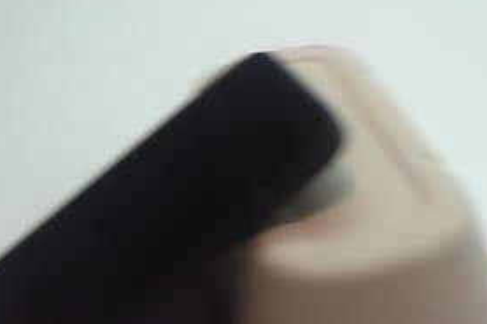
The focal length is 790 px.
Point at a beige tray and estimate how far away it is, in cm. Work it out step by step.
Pixel: (382, 277)
Opposite edges: (245, 274), (463, 191)
Apparent size = √((463 - 245)² + (274 - 191)²) = 233 px
True size ≈ 8.1 cm
Depth = focal length · true size / apparent size = 790 · 8.1 / 233 = 27.5 cm
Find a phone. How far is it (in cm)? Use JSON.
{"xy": [137, 249], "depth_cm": 27.7}
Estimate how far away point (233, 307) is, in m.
0.28
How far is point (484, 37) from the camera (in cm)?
48.3
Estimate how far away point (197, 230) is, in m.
0.27
